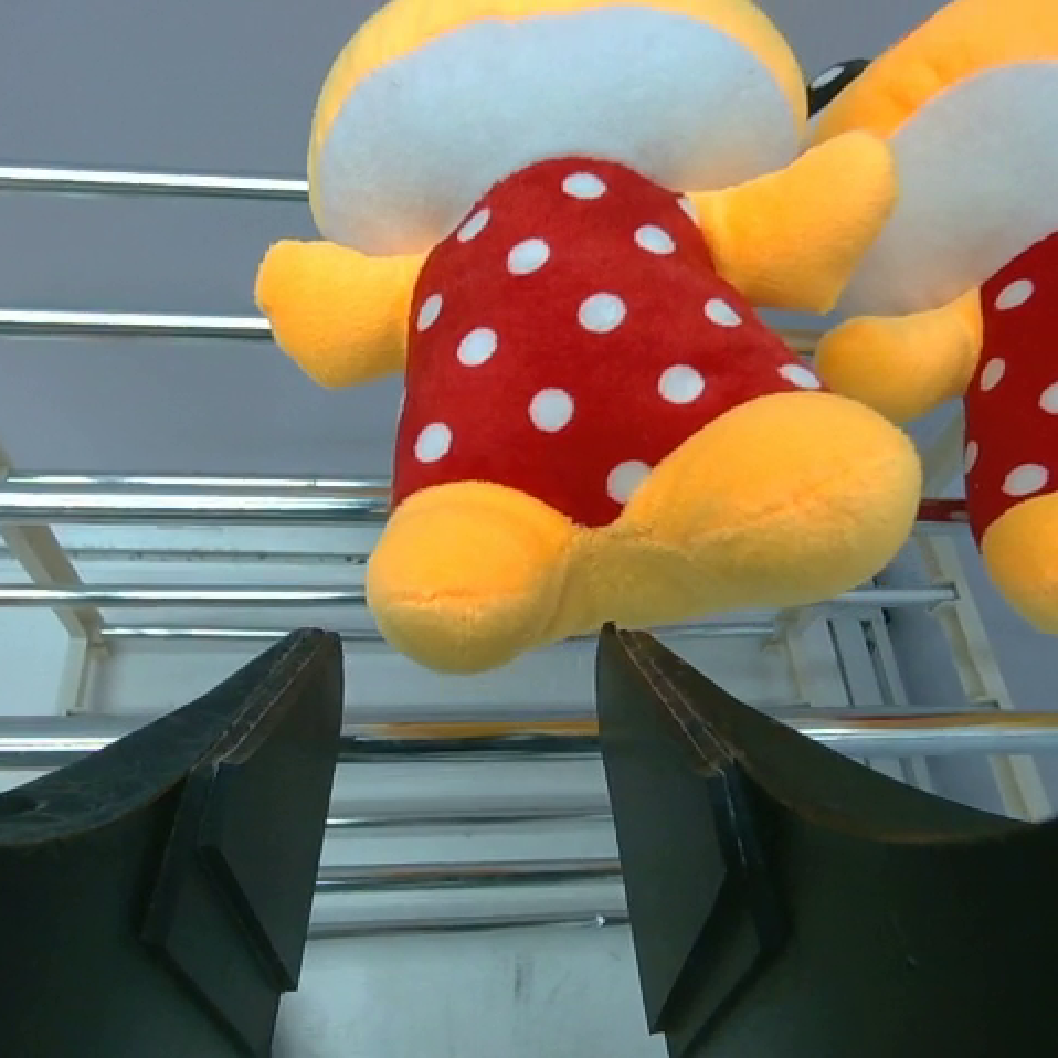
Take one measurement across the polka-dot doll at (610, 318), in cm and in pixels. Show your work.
Real span ~ 11.7 cm
Edges: (284, 348), (836, 298)
Span in pixels = sqrt((836 - 284)**2 + (348 - 298)**2) = 554 px
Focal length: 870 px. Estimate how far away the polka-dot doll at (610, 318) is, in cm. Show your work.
Depth = focal length * real span / span in pixels = 870 * 11.7 / 554 = 18.4 cm
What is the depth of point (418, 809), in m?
0.52
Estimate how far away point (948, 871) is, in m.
0.04
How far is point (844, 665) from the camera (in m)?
0.61
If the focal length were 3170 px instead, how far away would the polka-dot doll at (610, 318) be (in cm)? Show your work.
Depth = focal length * real span / span in pixels = 3170 * 11.7 / 554 = 66.9 cm
